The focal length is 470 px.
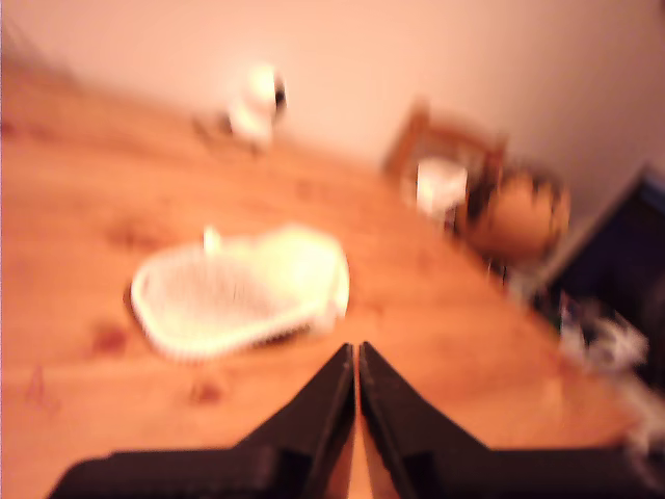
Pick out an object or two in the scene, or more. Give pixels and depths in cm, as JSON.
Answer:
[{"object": "tea towel", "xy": [244, 292], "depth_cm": 41.6}]

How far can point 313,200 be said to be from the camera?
738mm

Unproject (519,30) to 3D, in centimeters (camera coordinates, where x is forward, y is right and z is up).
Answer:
(105.4, 39.0, 50.9)

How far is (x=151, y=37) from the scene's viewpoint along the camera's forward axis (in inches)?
28.68

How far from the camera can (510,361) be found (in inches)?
23.93

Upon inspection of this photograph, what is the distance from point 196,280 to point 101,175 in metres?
0.205

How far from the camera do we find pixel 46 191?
0.452m

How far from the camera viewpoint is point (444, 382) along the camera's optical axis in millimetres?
502

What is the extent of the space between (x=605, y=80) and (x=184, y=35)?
112.6 cm

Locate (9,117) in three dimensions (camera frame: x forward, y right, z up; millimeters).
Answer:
(524, -372, 157)

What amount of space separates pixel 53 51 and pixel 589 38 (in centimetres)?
115.9

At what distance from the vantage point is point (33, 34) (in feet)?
2.154

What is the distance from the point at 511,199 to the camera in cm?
109.1

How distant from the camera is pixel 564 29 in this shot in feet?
3.645

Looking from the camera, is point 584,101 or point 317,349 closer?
point 317,349

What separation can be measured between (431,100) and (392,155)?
5.98 inches

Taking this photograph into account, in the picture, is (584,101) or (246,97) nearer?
(246,97)

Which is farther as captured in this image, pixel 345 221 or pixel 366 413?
pixel 345 221
